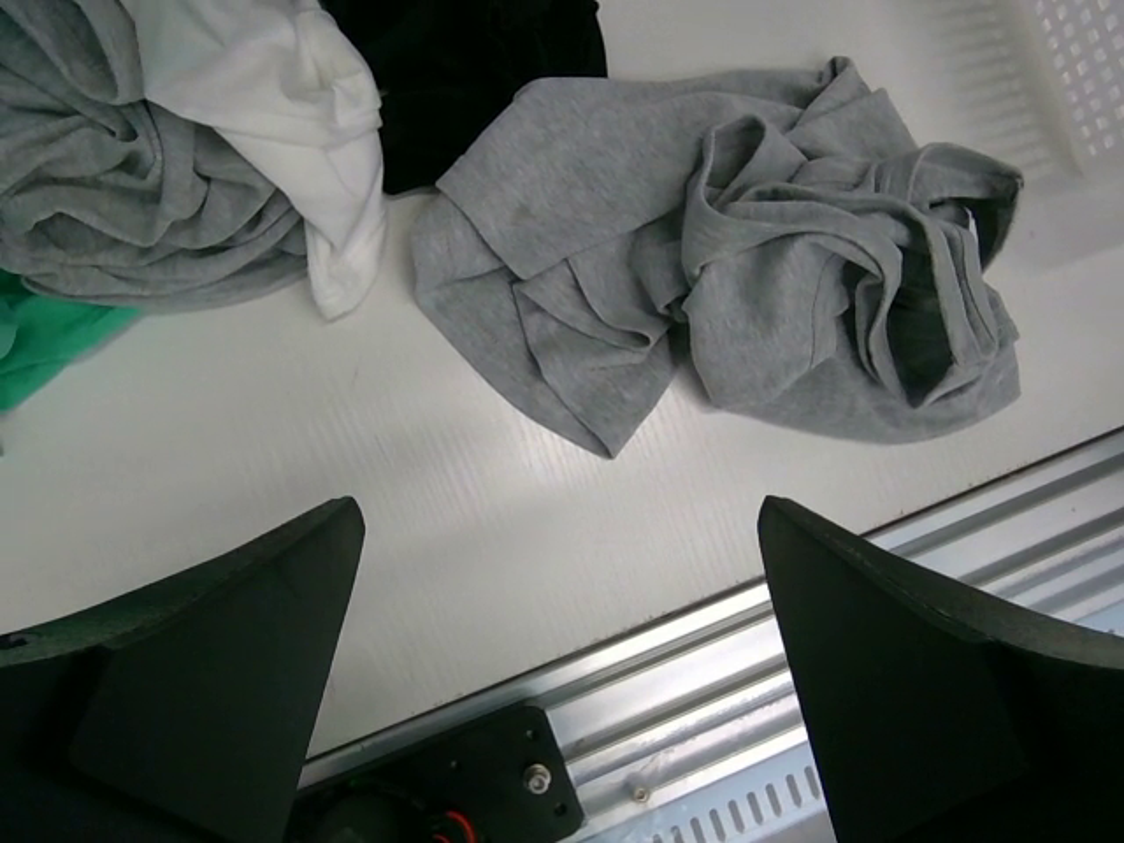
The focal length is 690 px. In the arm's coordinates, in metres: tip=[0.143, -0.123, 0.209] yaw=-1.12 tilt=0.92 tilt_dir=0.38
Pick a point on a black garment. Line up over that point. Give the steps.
Black garment: at (450, 62)
Going straight down, the gripper lands at: (523, 478)
Gap right in the picture ≈ -0.036 m
Gap up in the picture ≈ 0.201 m
Picture right, in the arm's axes = (cos(yaw), sin(yaw)) = (cos(-1.12), sin(-1.12)) = (0.436, -0.900)
Picture up, in the arm's axes = (-sin(yaw), cos(yaw)) = (0.900, 0.436)
Move = gap right × picture right + gap up × picture up = -0.036 × (0.436, -0.900) + 0.201 × (0.900, 0.436) = (0.165, 0.120) m
New position = tip + move = (0.143, -0.123) + (0.165, 0.120) = (0.308, -0.003) m
Distance to move = √(0.165² + 0.120²) = 0.204 m
Already lined up (within 0.02 m)? 0.204 ≥ 0.02, so no
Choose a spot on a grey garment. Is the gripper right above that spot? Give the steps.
Grey garment: at (759, 211)
Going straight down, the gripper lands at: (523, 478)
Gap right in the picture ≈ 0.100 m
Gap up in the picture ≈ 0.117 m
Picture right, in the arm's axes = (cos(yaw), sin(yaw)) = (cos(-1.12), sin(-1.12)) = (0.436, -0.900)
Picture up, in the arm's axes = (-sin(yaw), cos(yaw)) = (0.900, 0.436)
Move = gap right × picture right + gap up × picture up = 0.100 × (0.436, -0.900) + 0.117 × (0.900, 0.436) = (0.149, -0.039) m
New position = tip + move = (0.143, -0.123) + (0.149, -0.039) = (0.292, -0.162) m
Distance to move = √(0.149² + (-0.039)²) = 0.154 m
Lined up (within 0.02 m)? 0.154 ≥ 0.02, so no
